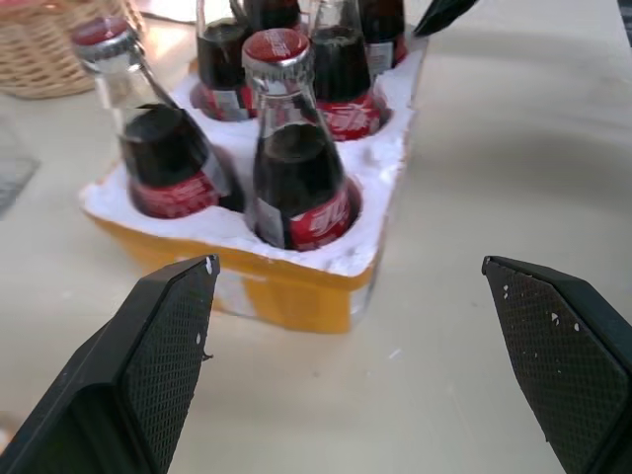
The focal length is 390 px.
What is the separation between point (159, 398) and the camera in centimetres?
6.6

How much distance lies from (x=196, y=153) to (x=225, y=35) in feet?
0.294

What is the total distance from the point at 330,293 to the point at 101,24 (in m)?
0.164

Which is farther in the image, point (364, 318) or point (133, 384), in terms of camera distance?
point (364, 318)

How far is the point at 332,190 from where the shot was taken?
19.2 cm

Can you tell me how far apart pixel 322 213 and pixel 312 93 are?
0.058 m

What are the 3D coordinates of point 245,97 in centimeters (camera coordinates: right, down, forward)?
(-4.6, -9.5, 25.9)

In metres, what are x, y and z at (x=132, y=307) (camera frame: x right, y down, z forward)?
(-0.033, 0.012, 0.070)

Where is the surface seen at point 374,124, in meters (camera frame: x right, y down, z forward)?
(0.040, -0.076, 0.259)

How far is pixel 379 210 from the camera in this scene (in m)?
0.211

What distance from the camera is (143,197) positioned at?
0.709 ft

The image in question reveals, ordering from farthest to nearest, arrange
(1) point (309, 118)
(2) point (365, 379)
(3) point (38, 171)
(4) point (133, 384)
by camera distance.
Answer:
(3) point (38, 171)
(2) point (365, 379)
(1) point (309, 118)
(4) point (133, 384)

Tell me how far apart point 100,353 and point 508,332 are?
0.085m

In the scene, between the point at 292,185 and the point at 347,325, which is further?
the point at 347,325

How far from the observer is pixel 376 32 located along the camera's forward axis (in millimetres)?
274

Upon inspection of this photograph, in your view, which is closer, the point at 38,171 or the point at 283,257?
the point at 283,257

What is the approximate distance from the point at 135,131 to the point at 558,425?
0.198 m

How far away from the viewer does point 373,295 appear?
0.280 meters

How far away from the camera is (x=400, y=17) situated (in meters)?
0.275

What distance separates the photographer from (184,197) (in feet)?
0.696

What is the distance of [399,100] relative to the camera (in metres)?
0.269

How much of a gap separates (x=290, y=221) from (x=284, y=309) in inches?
2.70

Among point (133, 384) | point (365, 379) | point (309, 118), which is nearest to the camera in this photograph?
point (133, 384)
